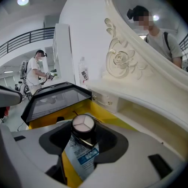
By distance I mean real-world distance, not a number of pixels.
the point at column 93, row 120 / the point at column 117, row 101 distance	10.4 centimeters.
estimated depth of the point at column 117, row 101	17.0 centimeters.
3D distance between the point at column 130, row 81 and the point at column 52, row 107	29.4 centimeters.
deeper of the round makeup compact located at column 83, row 123 and the point at column 130, row 81	The point at column 130, row 81.
range to the point at column 93, row 120	10.4 centimeters.
viewer distance to the point at column 52, row 107	12.4 centimeters.
